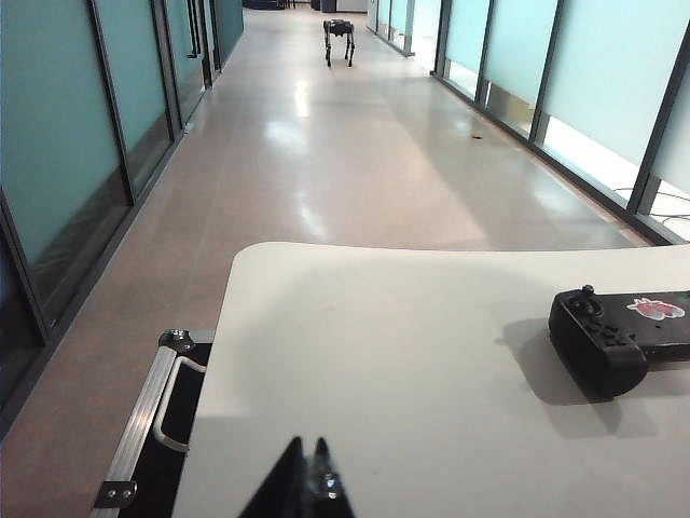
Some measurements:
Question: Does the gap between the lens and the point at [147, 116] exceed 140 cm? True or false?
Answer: True

